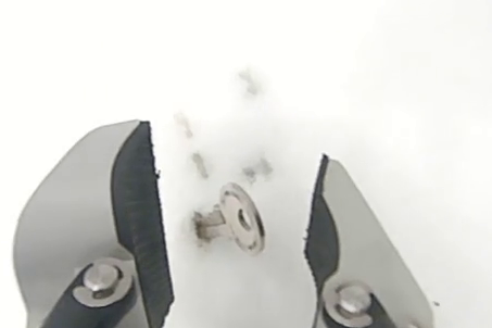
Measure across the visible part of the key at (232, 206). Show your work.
Real size ≈ 1.7 cm
Endpoints: (227, 239), (236, 185)
Apparent size = √((236 - 227)² + (239 - 185)²) = 55 px
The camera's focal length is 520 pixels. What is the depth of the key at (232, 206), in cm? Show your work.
Depth = focal length × real size / apparent size = 520 × 1.7 / 55 = 16.1 cm
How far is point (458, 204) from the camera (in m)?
0.146
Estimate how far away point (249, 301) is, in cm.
15.6
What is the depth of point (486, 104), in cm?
14.7
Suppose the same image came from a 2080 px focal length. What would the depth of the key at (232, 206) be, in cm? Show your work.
Depth = focal length × real size / apparent size = 2080 × 1.7 / 55 = 64.3 cm
